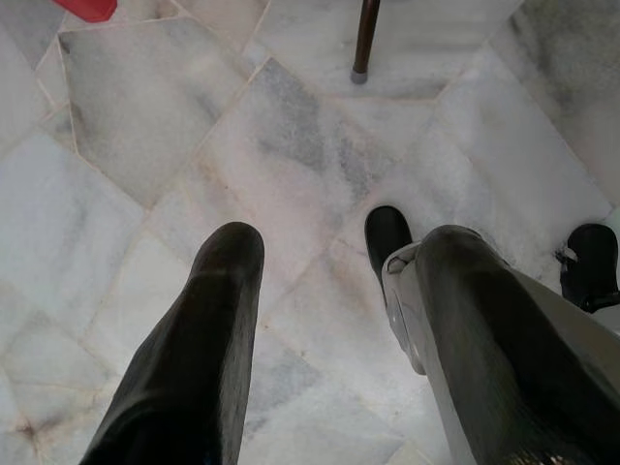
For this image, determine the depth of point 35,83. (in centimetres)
68.6
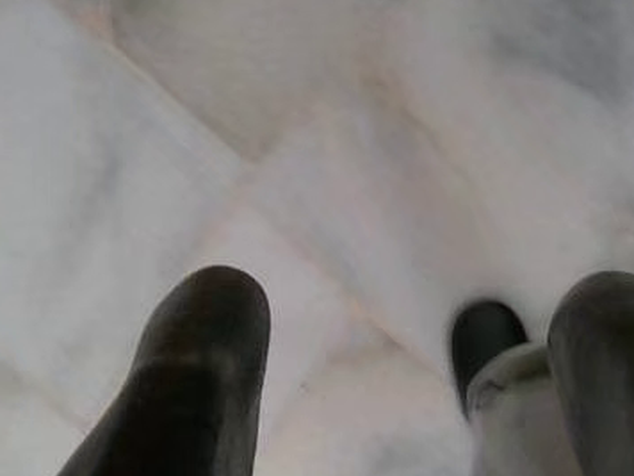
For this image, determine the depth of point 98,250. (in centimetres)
65.5
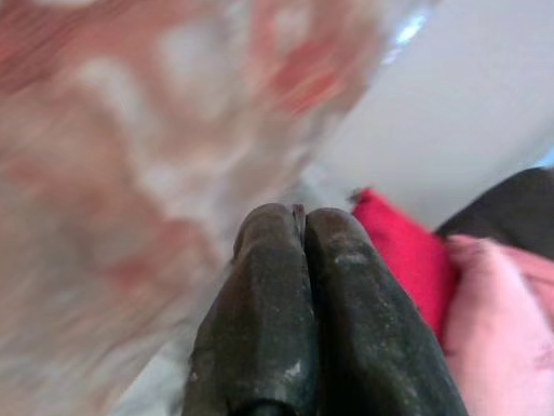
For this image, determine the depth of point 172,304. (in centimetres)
24.3
